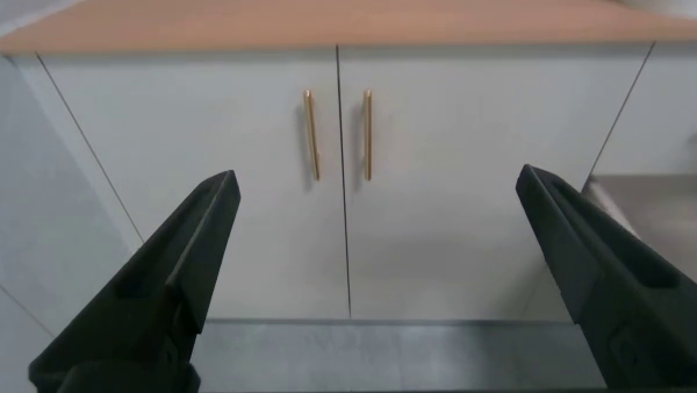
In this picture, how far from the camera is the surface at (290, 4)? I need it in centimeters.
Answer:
57.7cm
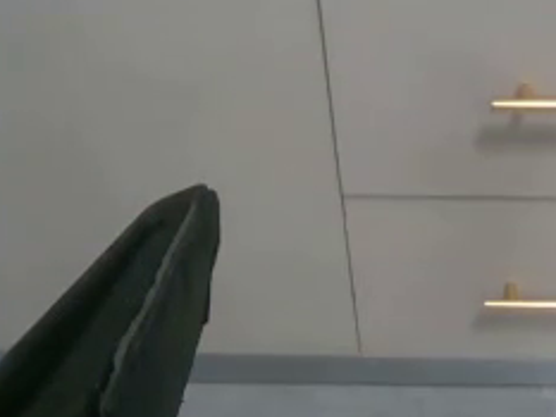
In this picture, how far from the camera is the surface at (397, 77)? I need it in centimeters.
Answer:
61.2cm
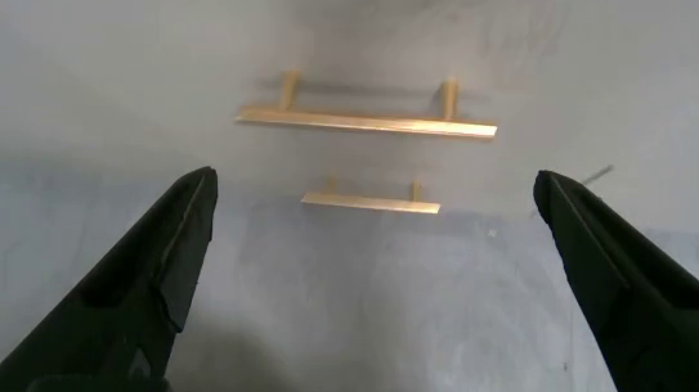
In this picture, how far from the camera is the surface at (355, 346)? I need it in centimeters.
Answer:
57.9cm
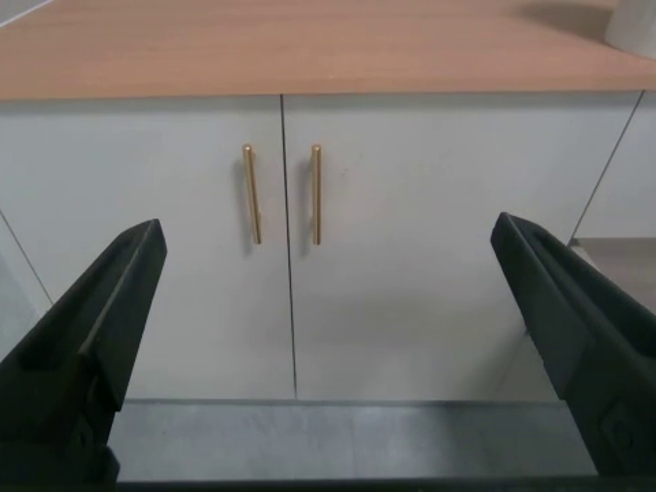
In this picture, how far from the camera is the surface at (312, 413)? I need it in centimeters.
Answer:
96.7cm
